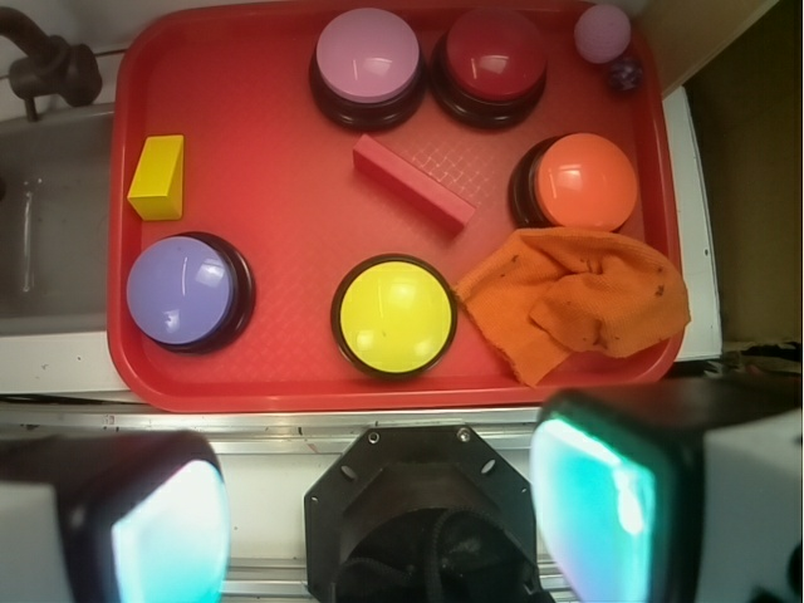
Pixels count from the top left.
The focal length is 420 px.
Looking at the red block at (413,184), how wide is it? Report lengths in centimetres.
2.4
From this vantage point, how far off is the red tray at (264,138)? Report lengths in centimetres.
31.5
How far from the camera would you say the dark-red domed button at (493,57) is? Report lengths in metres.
0.285
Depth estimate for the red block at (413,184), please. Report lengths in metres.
0.282
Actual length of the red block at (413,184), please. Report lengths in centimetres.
9.3
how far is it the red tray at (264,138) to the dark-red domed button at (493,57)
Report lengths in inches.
7.0
